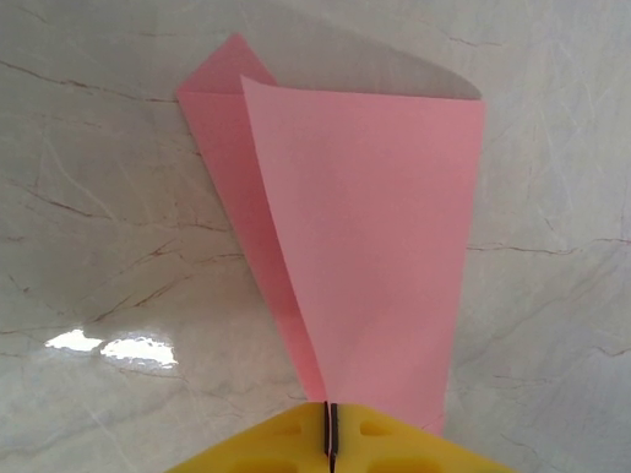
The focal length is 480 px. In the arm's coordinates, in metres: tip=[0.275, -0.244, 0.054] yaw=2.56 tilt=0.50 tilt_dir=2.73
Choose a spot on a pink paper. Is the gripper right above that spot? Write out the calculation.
Pink paper: at (360, 211)
Where the gripper would land: (263, 342)
Error right in the picture ≈ 0.027 m
Error up in the picture ≈ 0.032 m
Picture right, in the arm's axes = (cos(yaw), sin(yaw)) = (cos(2.56), sin(2.56)) = (-0.836, 0.549)
Picture up, in the arm's axes = (-sin(yaw), cos(yaw)) = (-0.549, -0.836)
Move = error right × picture right + error up × picture up = 0.027 × (-0.836, 0.549) + 0.032 × (-0.549, -0.836) = (-0.040, -0.012) m
Goal = tip + move = (0.275, -0.244) + (-0.040, -0.012) = (0.235, -0.256) m
Length of the move = √((-0.040)² + (-0.012)²) = 0.042 m
Lined up (within 0.02 m)? 0.042 ≥ 0.02, so no
